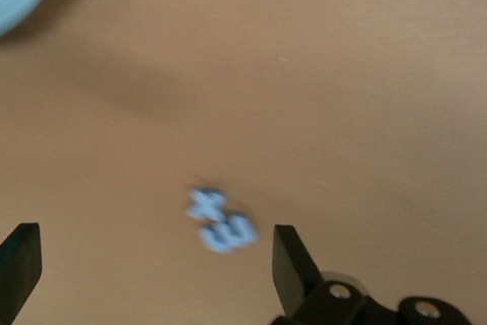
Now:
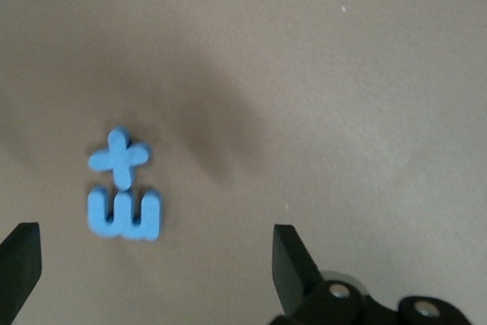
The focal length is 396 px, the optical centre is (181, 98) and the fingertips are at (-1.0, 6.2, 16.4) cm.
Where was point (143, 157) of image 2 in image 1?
[222, 199]
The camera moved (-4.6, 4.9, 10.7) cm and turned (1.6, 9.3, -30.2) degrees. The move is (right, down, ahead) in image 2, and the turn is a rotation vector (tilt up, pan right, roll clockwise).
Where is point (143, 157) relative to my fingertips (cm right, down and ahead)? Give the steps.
Same point in image 1: (222, 199)
Lens distortion: small
Without the rotation = (222, 199) rotated by (-1.6, -9.3, 30.2) degrees = (100, 201)
Parallax in y = 201 - 157 = 44 px
Pixels from centre = 201 - 98 = 103 px
Depth = (focal length * move down - pixels from centre * move ahead) / parallax = (396 * 4.9 - 103 * 10.7) / 44 = (1940.4 - 1102.1) / 44 = 838.3 / 44 = 19.1 cm
Right of the camera = (x - centre x) * depth / focal length = (143 - 181) * 19.1 / 396 = -1.8 cm
Down from the camera = (y - centre y) * depth / focal length = (157 - 98) * 19.1 / 396 = 2.8 cm
Offset = (right, down, depth) - fingertips = (-1.8, 2.8, 19.1) - (-1.0, 6.2, 16.4) = (-0.8, -3.4, 2.7) cm
Between the fingers? no
